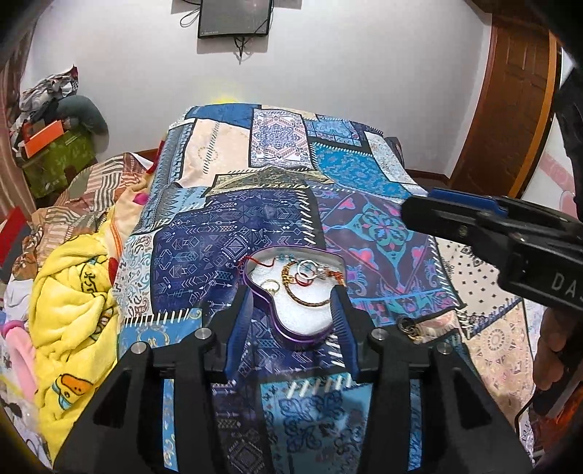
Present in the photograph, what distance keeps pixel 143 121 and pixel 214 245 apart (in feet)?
4.716

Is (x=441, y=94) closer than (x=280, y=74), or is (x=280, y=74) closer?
(x=280, y=74)

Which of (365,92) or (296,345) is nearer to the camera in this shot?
(296,345)

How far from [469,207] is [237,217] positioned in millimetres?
247

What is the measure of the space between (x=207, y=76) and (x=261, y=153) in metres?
0.956

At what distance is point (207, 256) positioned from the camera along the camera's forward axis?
0.759 feet

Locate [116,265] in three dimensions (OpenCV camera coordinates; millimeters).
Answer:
(-285, 50, 278)

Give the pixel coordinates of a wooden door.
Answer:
[510, 102]

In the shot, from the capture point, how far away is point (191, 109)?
58.7 cm

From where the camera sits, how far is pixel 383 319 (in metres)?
0.215

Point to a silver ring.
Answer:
[304,268]

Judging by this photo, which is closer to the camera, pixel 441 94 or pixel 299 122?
pixel 299 122

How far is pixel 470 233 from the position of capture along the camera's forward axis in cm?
6.8

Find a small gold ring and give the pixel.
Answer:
(272, 286)

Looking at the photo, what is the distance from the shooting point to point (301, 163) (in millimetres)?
570

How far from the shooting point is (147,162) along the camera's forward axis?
716 mm

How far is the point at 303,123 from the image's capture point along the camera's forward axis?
0.676 m

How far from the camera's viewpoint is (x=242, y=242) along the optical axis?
0.244 m

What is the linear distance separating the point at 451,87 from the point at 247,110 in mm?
1800

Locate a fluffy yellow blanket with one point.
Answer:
[73,310]

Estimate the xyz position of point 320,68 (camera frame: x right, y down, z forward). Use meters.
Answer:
(0.178, -1.043, 1.110)

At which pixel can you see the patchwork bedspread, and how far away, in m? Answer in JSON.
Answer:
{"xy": [233, 233], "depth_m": 0.252}

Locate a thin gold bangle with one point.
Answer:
(310, 297)
